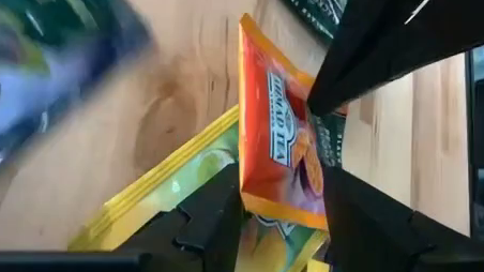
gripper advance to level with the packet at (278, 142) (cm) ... 0.6
